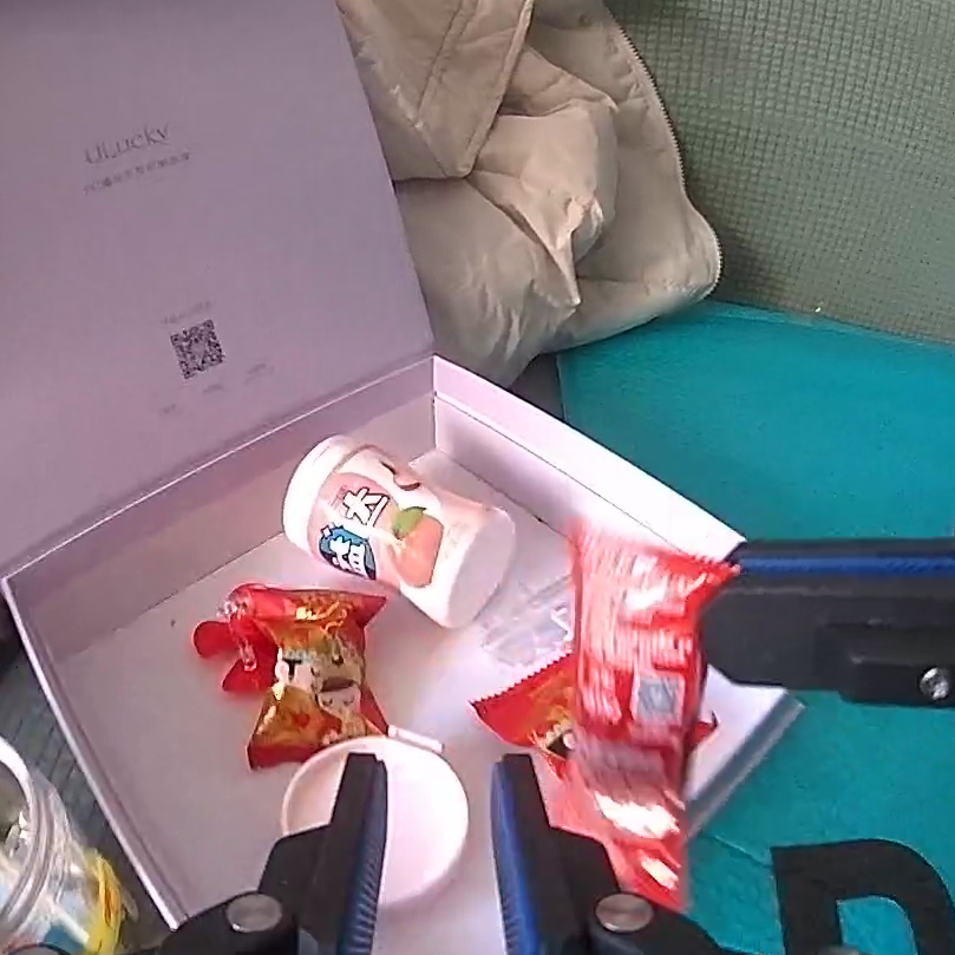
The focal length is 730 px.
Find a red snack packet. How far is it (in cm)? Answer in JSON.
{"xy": [300, 652], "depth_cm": 24.4}
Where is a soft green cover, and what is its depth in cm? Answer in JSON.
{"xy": [897, 156], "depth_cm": 41.7}
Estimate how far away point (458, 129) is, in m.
0.358
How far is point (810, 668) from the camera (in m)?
0.097
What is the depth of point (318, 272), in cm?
28.6
